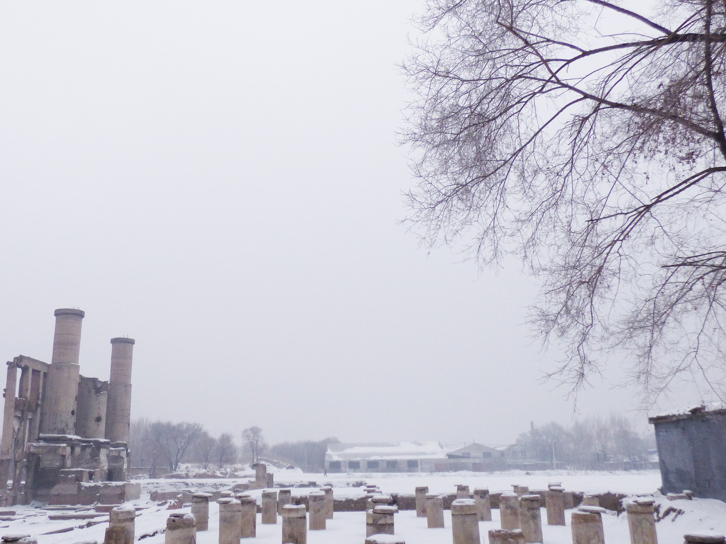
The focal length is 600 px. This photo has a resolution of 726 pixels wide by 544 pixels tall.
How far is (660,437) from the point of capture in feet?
51.0

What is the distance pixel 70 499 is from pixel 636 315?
105 ft

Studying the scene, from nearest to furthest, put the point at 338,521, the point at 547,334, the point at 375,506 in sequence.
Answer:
the point at 547,334
the point at 375,506
the point at 338,521

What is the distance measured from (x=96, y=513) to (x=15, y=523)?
132 inches

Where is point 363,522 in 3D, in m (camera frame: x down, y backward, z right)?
(6.36, -15.04, -0.01)

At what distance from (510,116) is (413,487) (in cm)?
2733

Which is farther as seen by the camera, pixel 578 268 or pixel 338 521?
pixel 338 521

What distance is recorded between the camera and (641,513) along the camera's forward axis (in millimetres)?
9881

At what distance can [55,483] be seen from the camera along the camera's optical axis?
31.6 metres

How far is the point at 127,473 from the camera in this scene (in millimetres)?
42203

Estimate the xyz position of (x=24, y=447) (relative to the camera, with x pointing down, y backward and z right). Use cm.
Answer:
(971, -3205, -1873)

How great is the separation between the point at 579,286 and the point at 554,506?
930 cm

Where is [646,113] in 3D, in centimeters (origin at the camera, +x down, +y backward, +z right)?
(-144, -566, 257)

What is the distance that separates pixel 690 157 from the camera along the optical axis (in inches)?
231

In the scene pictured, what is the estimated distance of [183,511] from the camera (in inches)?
514

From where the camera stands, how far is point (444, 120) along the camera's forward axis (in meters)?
6.47

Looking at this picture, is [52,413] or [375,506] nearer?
[375,506]

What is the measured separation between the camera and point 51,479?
31.7 m

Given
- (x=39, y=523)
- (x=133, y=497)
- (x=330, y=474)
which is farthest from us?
(x=330, y=474)

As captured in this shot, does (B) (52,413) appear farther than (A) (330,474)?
No

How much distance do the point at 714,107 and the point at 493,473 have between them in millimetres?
47373

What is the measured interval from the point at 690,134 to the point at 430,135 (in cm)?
248

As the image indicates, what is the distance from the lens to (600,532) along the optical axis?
8.37 m
